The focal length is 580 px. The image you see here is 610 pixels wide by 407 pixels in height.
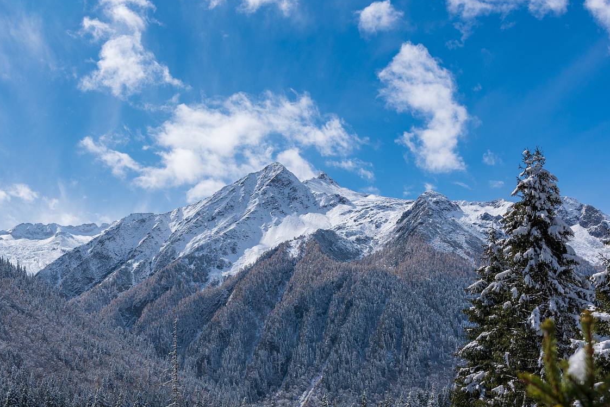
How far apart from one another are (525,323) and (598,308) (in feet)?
9.82

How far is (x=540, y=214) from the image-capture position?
69.7 ft

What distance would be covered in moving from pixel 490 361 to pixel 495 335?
46.5 inches

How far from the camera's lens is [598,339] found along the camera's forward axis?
638 inches

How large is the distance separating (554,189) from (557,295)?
3.76 metres

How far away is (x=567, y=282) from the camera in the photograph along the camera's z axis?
21180 mm

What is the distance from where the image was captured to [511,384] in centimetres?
2121

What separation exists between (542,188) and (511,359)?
6.22 meters

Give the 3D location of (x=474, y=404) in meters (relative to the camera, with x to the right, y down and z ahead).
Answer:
(6.52, 7.88, 23.25)

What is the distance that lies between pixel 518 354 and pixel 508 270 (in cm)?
306

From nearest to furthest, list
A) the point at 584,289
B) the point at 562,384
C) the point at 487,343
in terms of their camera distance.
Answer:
the point at 562,384 → the point at 584,289 → the point at 487,343

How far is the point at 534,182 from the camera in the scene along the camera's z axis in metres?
21.5

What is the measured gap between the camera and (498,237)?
27.4 m

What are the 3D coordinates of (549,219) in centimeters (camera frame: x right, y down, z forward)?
(842, 61, 2130)

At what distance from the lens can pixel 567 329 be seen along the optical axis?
20792 millimetres

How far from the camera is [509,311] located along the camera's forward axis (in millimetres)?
21953

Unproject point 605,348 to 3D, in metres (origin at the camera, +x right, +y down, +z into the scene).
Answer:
(7.53, 3.70, 15.52)

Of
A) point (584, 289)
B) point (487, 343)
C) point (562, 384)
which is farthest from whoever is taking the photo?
point (487, 343)

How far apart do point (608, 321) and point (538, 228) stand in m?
5.68

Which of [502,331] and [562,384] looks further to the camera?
[502,331]

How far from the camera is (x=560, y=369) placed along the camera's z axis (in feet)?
8.83

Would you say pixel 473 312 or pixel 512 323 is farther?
pixel 473 312
